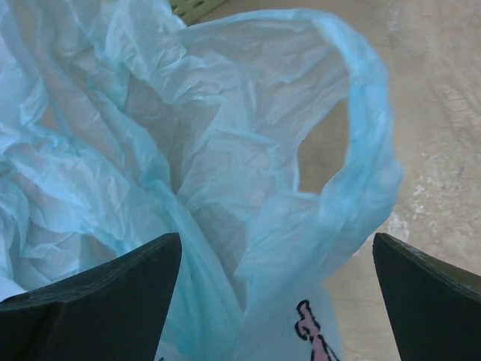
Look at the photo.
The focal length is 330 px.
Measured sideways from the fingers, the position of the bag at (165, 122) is 71mm to the left.
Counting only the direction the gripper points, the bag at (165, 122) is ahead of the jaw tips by 88mm.
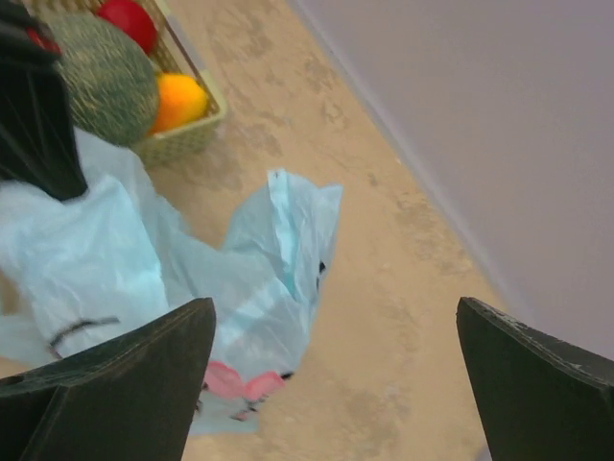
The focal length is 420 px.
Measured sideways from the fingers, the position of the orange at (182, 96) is 167mm to the left.
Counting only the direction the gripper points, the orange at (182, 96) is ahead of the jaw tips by 331mm.
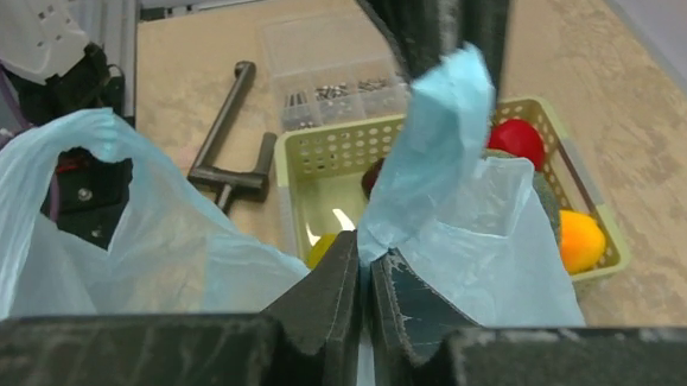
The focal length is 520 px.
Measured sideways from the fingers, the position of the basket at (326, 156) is 47mm to the left.
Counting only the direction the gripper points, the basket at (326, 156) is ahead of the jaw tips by 301mm.
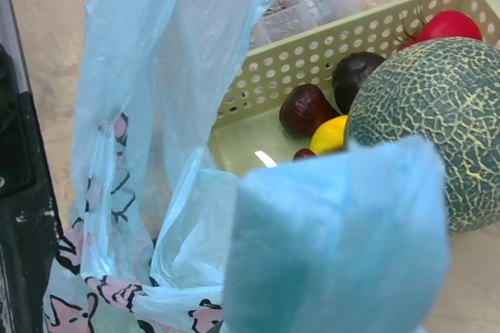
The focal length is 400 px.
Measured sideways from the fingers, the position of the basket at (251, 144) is 24mm to the left.
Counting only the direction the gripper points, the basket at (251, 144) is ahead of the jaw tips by 264mm.
